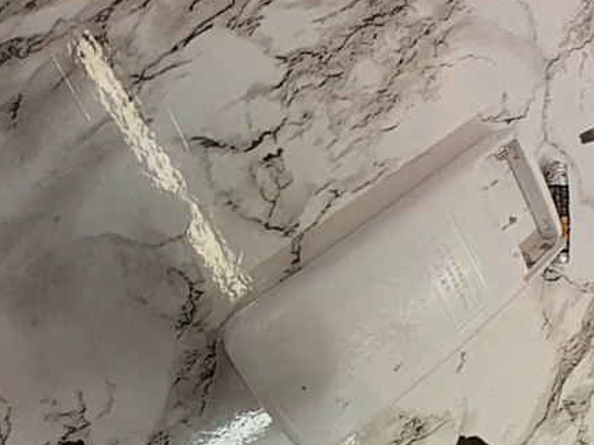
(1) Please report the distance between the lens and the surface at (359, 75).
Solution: 156 millimetres
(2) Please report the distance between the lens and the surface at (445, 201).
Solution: 145 millimetres
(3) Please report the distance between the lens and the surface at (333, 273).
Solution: 135 millimetres
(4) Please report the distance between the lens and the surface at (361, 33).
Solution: 156 millimetres
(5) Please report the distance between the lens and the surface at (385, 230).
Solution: 140 millimetres
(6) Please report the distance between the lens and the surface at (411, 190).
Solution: 161 millimetres
